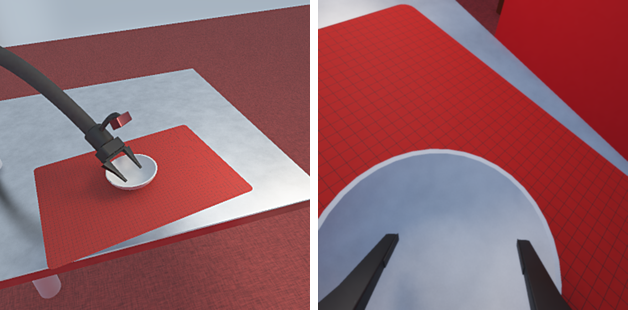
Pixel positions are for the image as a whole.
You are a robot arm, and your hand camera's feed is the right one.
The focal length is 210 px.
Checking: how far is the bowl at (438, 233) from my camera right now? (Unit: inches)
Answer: 5.8in
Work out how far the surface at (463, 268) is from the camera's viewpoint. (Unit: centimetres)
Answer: 13.9cm
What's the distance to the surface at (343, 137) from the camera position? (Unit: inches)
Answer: 6.7in
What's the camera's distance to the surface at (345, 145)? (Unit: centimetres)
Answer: 16.9cm
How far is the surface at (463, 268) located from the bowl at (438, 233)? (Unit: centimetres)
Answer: 2.7cm
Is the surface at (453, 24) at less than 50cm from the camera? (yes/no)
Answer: yes
